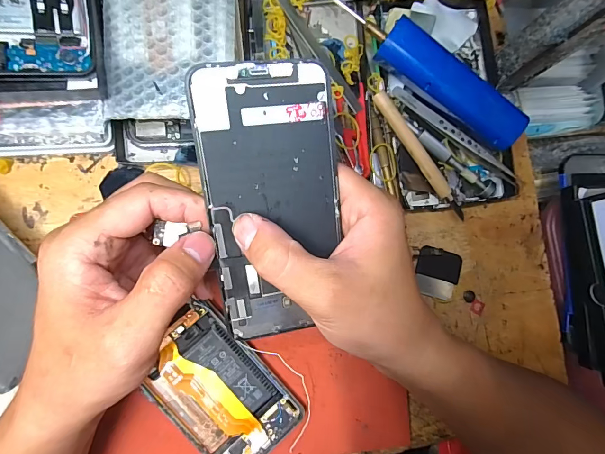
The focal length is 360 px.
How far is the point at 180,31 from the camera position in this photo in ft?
0.808

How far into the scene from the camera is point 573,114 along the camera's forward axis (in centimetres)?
42.7

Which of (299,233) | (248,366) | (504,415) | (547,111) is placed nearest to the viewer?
(299,233)

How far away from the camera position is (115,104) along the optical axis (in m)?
0.249

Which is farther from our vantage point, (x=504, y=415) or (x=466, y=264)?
(x=466, y=264)

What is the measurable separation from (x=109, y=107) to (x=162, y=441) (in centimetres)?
24.2

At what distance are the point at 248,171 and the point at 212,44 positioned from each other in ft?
0.391

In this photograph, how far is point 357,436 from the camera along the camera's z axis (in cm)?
28.4

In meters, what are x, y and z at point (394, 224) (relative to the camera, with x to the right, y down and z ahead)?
(0.049, -0.001, 0.187)

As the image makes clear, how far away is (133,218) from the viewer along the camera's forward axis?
0.175 metres

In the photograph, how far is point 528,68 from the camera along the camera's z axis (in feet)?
0.907

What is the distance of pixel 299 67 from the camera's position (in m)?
0.179

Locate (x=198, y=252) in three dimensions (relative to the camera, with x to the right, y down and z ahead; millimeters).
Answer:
(-51, 13, 178)

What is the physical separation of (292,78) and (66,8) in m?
0.168

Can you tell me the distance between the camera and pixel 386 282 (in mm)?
180

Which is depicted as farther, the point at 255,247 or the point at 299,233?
the point at 299,233

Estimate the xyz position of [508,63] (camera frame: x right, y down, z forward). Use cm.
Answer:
(17.0, -13.4, 29.0)

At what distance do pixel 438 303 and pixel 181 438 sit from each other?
0.229m

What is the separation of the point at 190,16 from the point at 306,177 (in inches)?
5.88

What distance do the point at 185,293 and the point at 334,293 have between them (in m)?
0.069

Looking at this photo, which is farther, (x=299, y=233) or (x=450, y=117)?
(x=450, y=117)

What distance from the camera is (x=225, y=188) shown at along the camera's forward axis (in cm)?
18.5

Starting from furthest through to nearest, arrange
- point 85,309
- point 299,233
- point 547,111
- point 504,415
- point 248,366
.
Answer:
point 547,111 → point 248,366 → point 504,415 → point 299,233 → point 85,309
